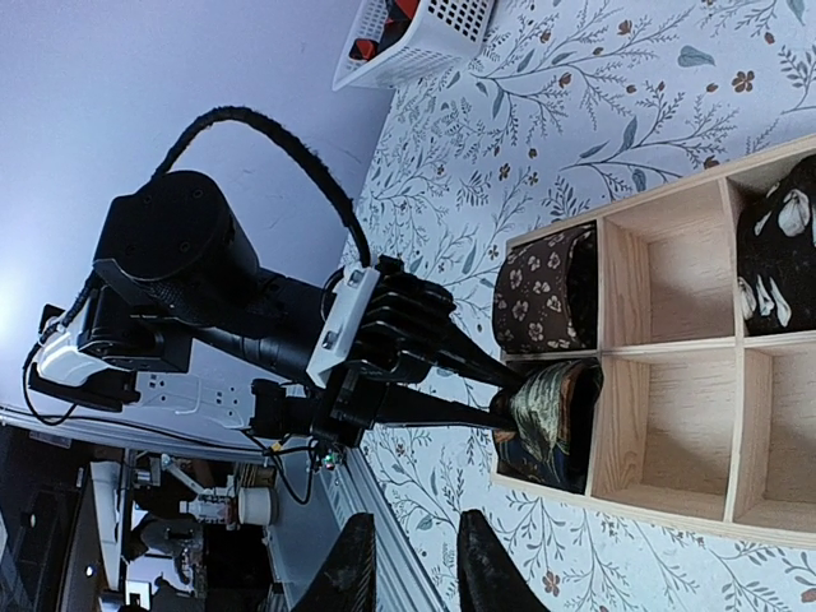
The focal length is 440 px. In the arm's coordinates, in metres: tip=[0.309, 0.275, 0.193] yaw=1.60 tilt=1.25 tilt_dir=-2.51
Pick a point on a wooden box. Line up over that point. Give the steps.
Wooden box: pixel (704, 432)
Going straight down, the gripper lands at: (718, 474)
Error right in the picture ≈ -0.005 m
Error up in the picture ≈ 0.024 m
Picture right, in the arm's axes = (cos(yaw), sin(yaw)) = (cos(1.60), sin(1.60)) = (-0.029, 1.000)
Picture up, in the arm's axes = (-sin(yaw), cos(yaw)) = (-1.000, -0.029)
Move = error right × picture right + error up × picture up = -0.005 × (-0.029, 1.000) + 0.024 × (-1.000, -0.029) = (-0.024, -0.006) m
New position = tip + move = (0.309, 0.275) + (-0.024, -0.006) = (0.285, 0.269) m
Distance to move = √((-0.024)² + (-0.006)²) = 0.025 m
Lined up before the move (within 0.02 m)? 0.025 ≥ 0.02, so no
